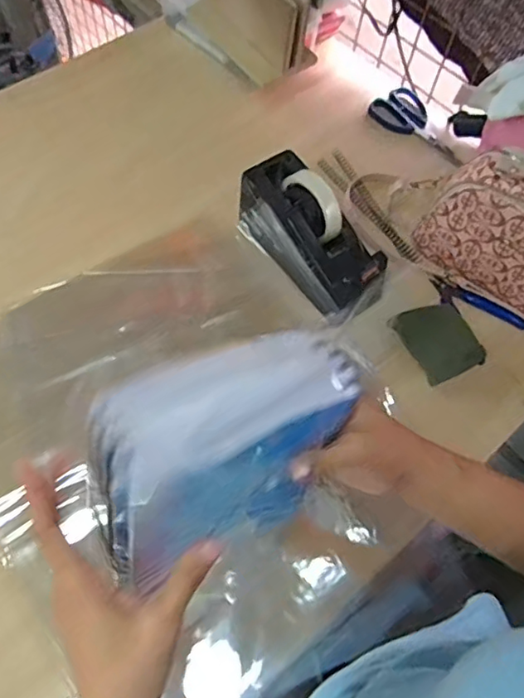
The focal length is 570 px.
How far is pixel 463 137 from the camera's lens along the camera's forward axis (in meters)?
0.853

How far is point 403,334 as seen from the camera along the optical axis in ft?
2.286

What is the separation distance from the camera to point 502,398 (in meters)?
0.685

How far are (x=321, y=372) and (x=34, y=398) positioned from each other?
1.342ft

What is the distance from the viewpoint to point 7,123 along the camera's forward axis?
0.791m

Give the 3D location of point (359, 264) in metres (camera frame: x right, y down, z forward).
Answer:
(0.115, -0.101, 0.670)

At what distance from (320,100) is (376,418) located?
626 mm

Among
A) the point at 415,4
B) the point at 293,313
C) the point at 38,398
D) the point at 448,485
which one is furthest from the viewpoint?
the point at 415,4

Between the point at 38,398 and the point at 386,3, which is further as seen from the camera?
the point at 386,3

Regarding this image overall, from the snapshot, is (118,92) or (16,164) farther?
(118,92)

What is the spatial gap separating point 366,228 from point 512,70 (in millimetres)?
263

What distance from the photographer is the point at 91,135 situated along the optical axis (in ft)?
2.653

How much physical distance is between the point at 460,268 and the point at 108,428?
1.828 ft

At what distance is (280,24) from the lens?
29.72 inches

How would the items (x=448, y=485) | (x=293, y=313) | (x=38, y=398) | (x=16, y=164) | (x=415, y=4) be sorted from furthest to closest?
(x=415, y=4)
(x=16, y=164)
(x=293, y=313)
(x=38, y=398)
(x=448, y=485)

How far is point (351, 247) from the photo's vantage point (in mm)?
671

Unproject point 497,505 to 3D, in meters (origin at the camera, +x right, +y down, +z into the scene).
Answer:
(0.165, 0.109, 0.405)

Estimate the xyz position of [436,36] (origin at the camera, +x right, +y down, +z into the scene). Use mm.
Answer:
(267, -482, 856)

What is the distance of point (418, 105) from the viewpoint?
0.888 meters

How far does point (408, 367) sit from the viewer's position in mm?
688

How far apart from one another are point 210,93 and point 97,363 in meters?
0.458

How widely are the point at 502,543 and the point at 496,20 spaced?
71.6 centimetres

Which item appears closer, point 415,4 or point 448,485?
point 448,485
